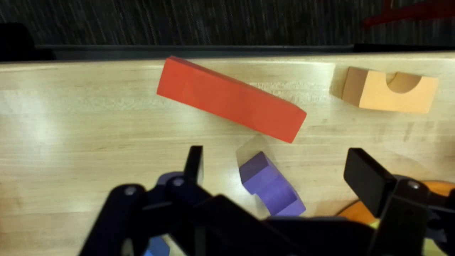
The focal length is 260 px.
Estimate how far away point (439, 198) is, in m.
0.113
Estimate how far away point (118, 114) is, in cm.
29.3
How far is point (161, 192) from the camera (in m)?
0.113
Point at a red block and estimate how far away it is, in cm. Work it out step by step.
Location: (193, 85)
Edge pixels: (161, 73), (301, 125)
Apparent size = √((301 − 161)² + (125 − 73)²) = 149 px
Actual size ≈ 14.8 cm
Depth = focal length × actual size ÷ apparent size = 260 × 14.8 ÷ 149 = 25.8 cm
